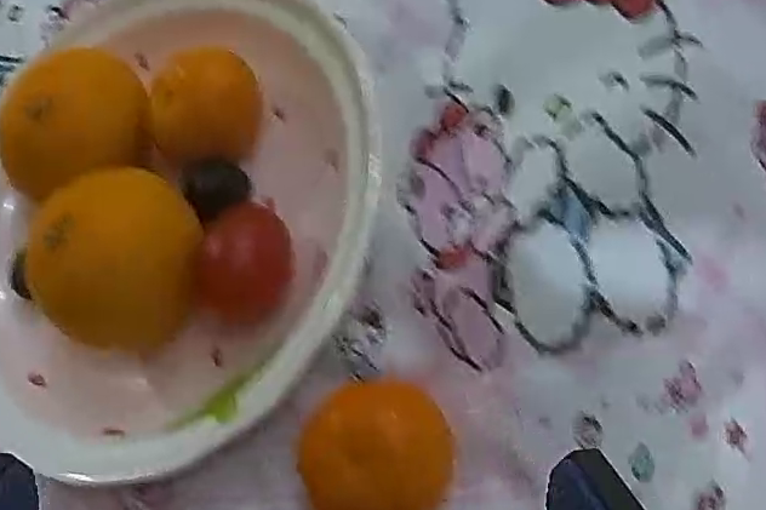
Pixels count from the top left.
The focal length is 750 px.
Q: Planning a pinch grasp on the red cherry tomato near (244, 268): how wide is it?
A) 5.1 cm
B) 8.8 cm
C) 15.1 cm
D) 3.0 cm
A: D
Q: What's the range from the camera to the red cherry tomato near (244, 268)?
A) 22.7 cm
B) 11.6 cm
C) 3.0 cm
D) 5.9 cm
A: A
